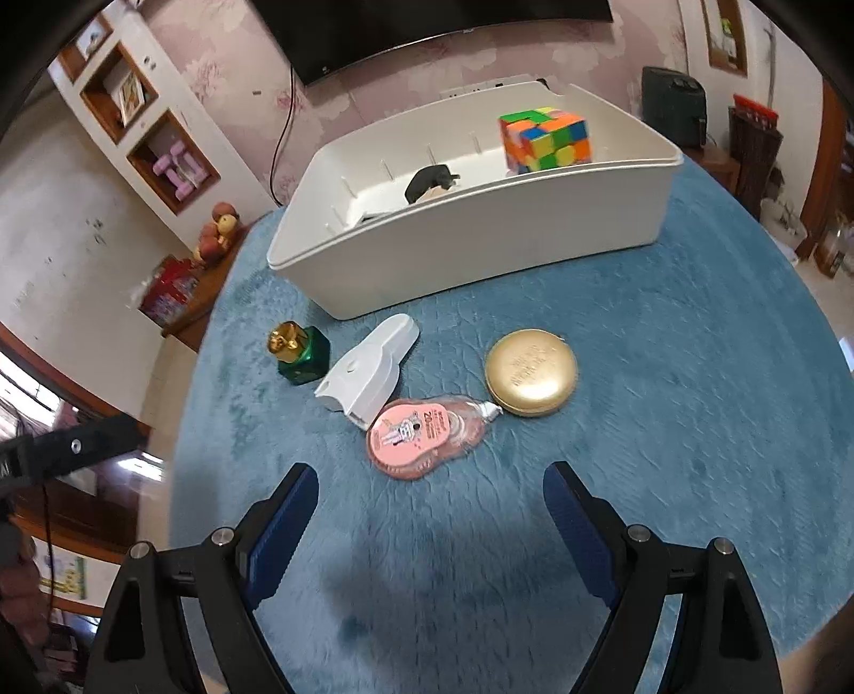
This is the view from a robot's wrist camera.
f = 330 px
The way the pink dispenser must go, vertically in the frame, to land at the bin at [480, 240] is up.
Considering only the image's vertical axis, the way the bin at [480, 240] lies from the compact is up.
